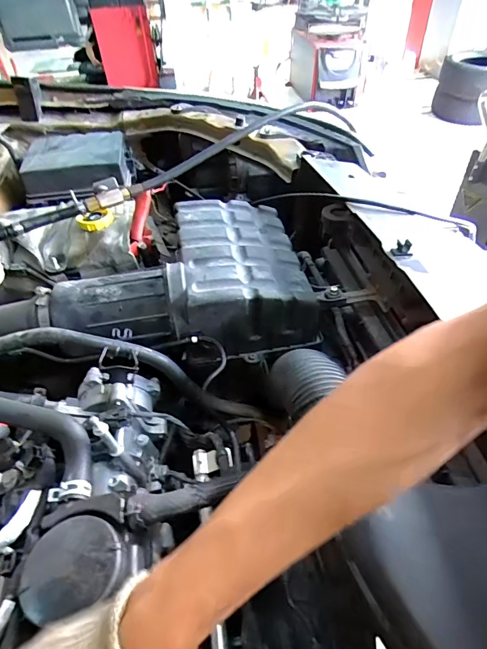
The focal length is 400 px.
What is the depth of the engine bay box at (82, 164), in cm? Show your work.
Endpoints: (19, 172), (125, 155)
Actual size ≈ 21.1 cm
Apparent size = sqrt((125 - 19)^2 + (172 - 155)^2) = 107 px
Distance = focal length * actual size / apparent size = 400 * 21.1 / 107 = 78.9 cm
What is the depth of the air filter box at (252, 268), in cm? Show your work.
Endpoints: (243, 200), (243, 354)
Actual size ≈ 24.0 cm
Apparent size = 354 - 200 = 154 px
Distance = focal length * actual size / apparent size = 400 * 24.0 / 154 = 62.3 cm
